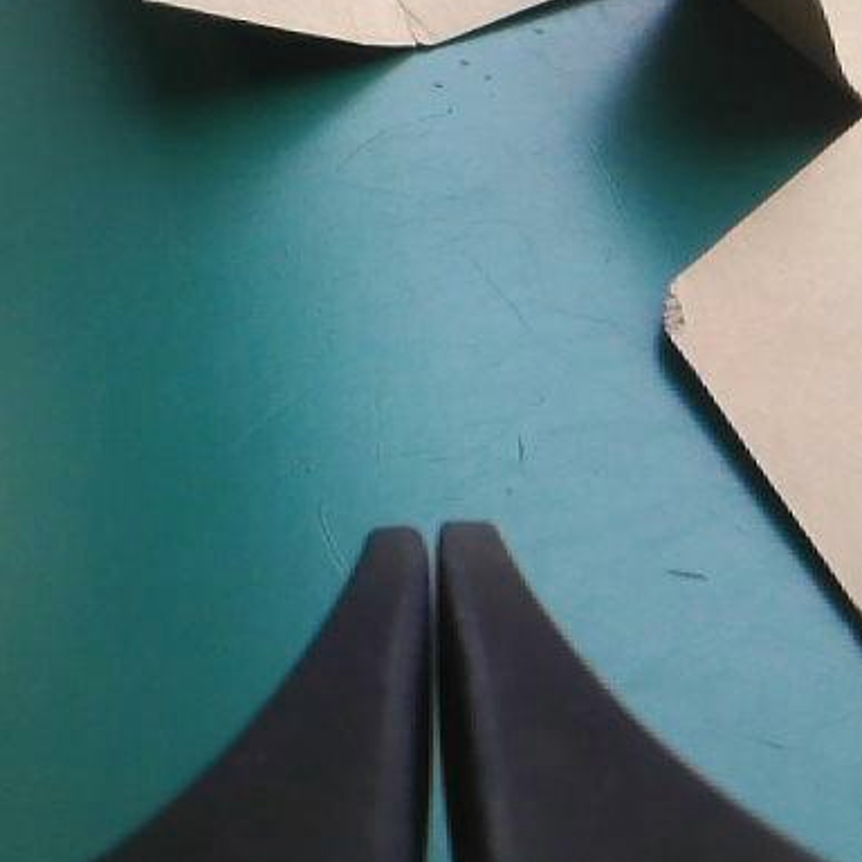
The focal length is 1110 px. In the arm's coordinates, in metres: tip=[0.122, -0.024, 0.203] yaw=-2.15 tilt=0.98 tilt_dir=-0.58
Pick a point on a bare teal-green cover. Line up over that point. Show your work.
Bare teal-green cover: at (50, 396)
Spot straight below the gripper: (441, 852)
Offset right in the image ≈ -0.104 m
Offset up in the image ≈ 0.116 m
Image right, in the arm's axes = (cos(yaw), sin(yaw)) = (cos(-2.15), sin(-2.15)) = (-0.547, -0.837)
Image up, in the arm's axes = (-sin(yaw), cos(yaw)) = (0.837, -0.547)
Move = offset right × image right + offset up × image up = -0.104 × (-0.547, -0.837) + 0.116 × (0.837, -0.547) = (0.154, 0.024) m
New position = tip + move = (0.122, -0.024) + (0.154, 0.024) = (0.276, 0.000) m
Length of the move = √(0.154² + 0.024²) = 0.156 m
Lined up before the move (within 0.02 m)? 0.156 ≥ 0.02, so no
